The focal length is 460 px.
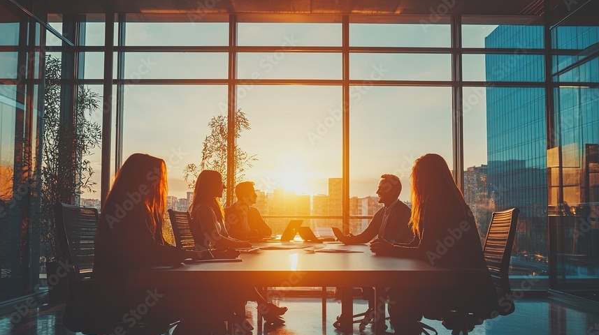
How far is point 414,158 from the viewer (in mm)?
7253

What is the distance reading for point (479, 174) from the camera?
7.04 meters

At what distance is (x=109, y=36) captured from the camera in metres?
7.14

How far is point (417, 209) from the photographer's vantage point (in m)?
2.78

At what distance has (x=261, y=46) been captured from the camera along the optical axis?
7.24m

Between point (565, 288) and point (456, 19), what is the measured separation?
164 inches

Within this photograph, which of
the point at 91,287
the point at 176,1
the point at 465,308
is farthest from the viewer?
the point at 176,1

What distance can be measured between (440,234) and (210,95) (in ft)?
18.1

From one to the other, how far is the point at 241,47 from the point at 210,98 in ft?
3.08

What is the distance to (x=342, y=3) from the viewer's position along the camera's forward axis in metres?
6.71

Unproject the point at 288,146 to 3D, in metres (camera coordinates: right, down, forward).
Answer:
(-0.18, -0.34, 7.38)

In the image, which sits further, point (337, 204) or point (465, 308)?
point (337, 204)

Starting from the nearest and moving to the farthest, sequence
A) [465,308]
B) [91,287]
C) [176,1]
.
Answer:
1. [91,287]
2. [465,308]
3. [176,1]

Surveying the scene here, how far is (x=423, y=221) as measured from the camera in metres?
2.52

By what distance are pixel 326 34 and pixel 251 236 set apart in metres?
3.78

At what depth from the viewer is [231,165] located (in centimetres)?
704

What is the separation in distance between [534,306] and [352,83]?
13.1 ft

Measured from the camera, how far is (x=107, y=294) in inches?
83.7

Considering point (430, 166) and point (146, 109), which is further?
point (146, 109)

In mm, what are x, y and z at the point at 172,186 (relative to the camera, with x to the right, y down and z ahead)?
(-1974, 299, 7173)

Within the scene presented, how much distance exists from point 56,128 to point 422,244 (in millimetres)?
5798

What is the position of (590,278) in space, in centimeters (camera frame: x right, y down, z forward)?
(349, 133, 553)

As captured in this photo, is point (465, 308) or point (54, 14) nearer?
point (465, 308)
